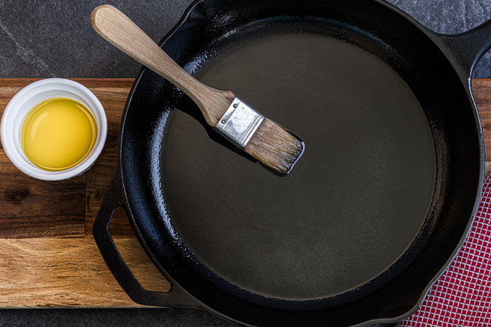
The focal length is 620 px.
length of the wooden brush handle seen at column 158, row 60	13.4 centimeters
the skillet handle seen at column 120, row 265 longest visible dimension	9.5 centimeters
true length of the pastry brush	21.7 centimeters
